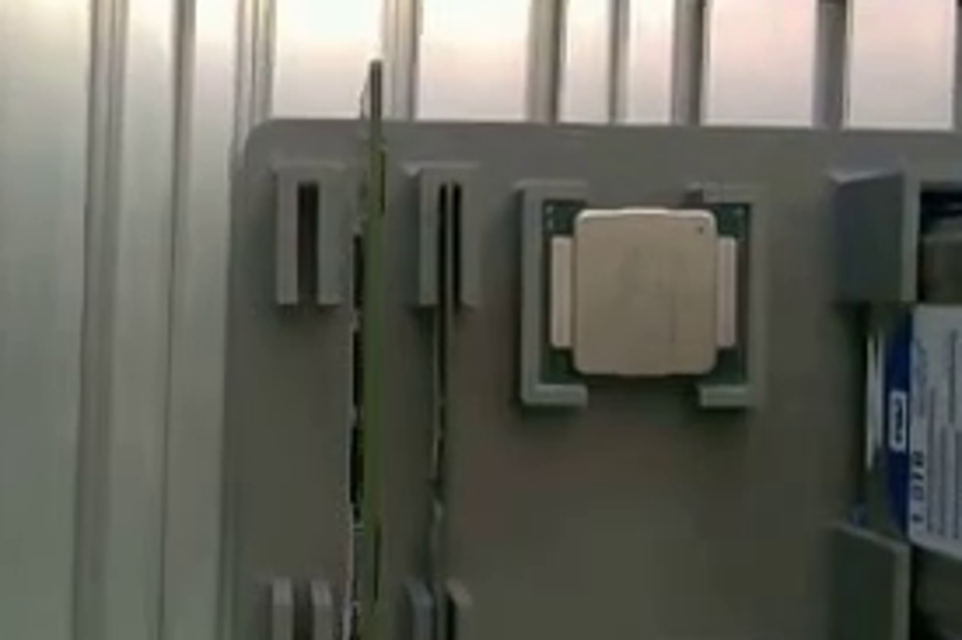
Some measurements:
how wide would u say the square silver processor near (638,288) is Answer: 4.2 cm
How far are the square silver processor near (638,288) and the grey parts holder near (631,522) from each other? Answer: 6.5 cm
